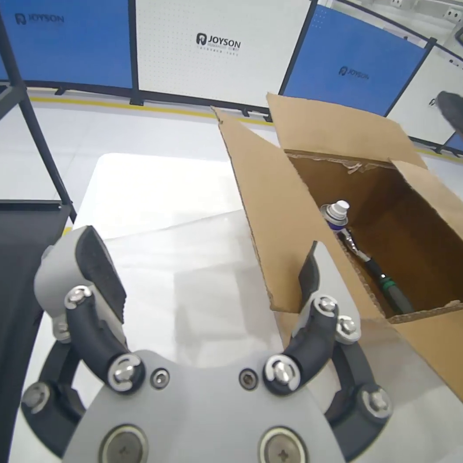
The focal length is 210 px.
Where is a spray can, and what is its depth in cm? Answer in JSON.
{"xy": [338, 212], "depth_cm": 29.8}
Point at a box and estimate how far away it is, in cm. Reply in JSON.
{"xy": [269, 211], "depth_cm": 17.6}
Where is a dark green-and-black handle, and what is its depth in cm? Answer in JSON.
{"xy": [376, 270], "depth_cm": 35.3}
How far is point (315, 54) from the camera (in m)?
1.92
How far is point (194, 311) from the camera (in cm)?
29.2
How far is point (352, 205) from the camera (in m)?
0.39
